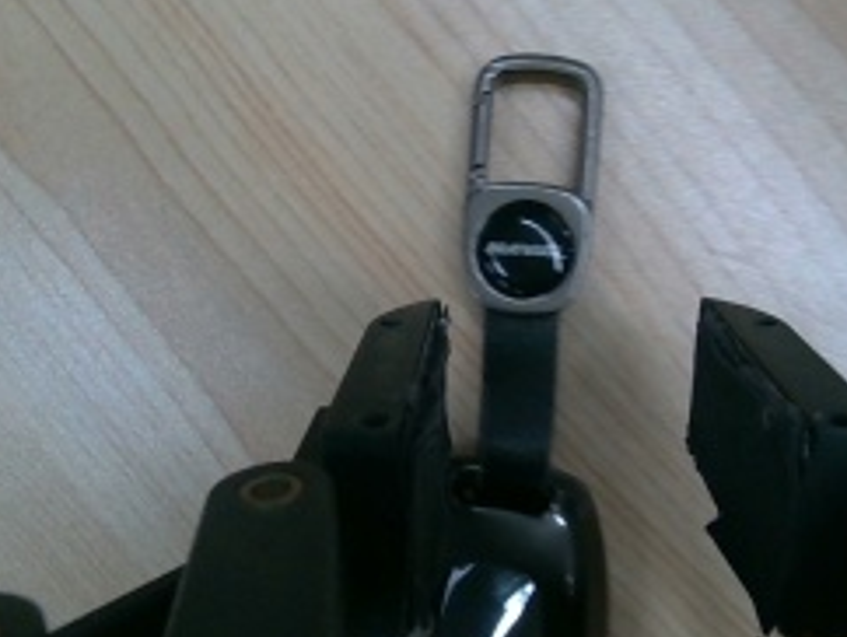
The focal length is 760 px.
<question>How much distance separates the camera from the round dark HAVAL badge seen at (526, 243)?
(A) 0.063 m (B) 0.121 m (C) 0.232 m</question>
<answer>B</answer>
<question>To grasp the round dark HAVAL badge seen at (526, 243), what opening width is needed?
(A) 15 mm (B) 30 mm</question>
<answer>A</answer>
